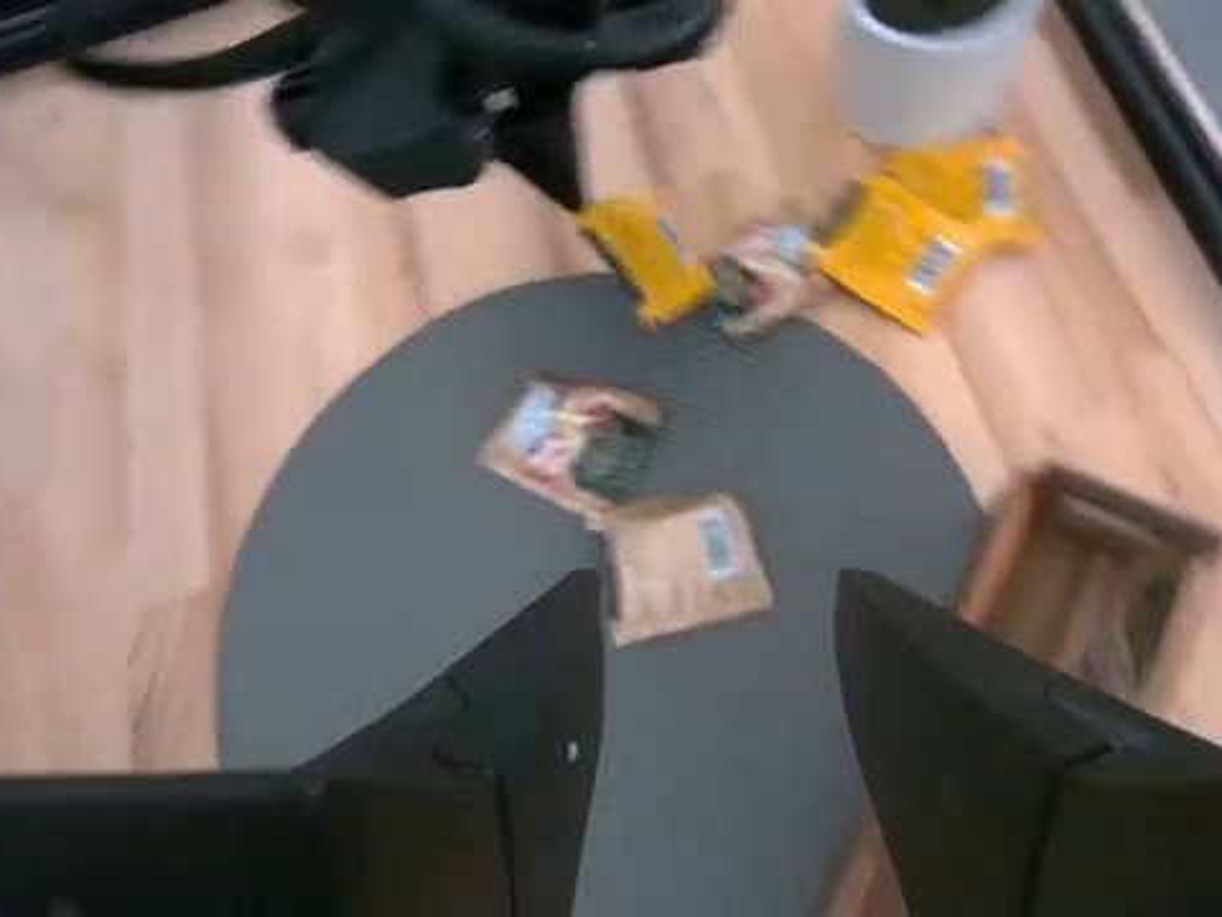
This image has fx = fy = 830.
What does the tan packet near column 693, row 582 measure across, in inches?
2.5in
